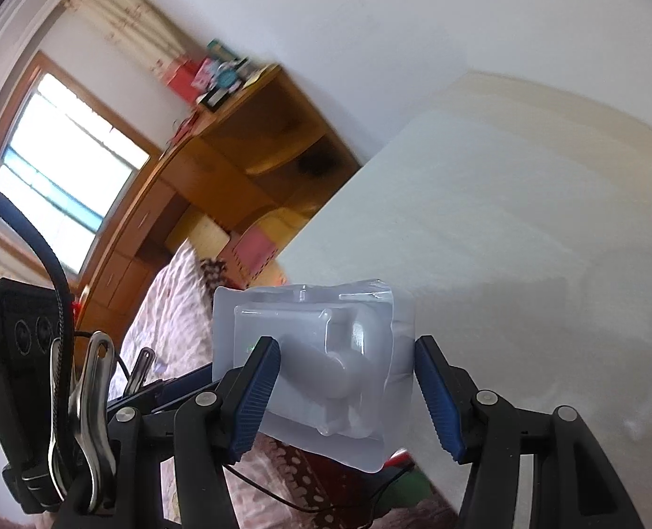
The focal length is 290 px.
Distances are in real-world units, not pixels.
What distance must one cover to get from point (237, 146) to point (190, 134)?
319 millimetres

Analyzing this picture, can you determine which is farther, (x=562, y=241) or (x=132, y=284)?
(x=132, y=284)

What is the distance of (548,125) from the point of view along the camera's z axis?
204 mm

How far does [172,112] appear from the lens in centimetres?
169.2

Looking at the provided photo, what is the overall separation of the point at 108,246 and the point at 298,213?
1.444 meters

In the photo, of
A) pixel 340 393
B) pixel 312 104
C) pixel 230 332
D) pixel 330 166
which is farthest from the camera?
pixel 330 166

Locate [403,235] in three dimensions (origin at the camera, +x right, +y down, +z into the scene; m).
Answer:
(0.072, -0.027, 0.261)

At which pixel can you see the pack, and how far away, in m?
(318, 356), 0.100 m

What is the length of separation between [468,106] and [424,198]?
15.3 cm

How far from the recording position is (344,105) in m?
0.835

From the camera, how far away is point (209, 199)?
71.32 inches

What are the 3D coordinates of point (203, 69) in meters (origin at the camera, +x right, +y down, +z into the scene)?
(-0.671, -1.029, 1.174)

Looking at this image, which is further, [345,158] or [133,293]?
[133,293]

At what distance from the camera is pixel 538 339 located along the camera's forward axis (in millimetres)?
150

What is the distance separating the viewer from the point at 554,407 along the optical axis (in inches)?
4.82

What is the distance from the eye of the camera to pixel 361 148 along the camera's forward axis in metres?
1.111

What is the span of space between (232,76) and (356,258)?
1276 mm

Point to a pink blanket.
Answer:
(172, 309)

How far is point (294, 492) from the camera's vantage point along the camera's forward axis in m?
0.519
